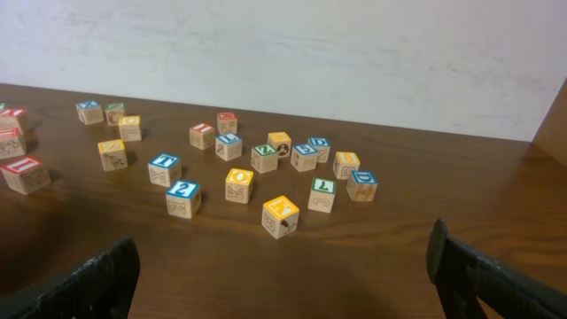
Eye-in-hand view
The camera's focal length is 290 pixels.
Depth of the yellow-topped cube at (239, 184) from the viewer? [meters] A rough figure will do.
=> about 0.35 m
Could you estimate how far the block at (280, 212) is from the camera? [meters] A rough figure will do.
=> about 0.31 m
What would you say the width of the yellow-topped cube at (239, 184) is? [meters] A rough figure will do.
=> about 0.03 m
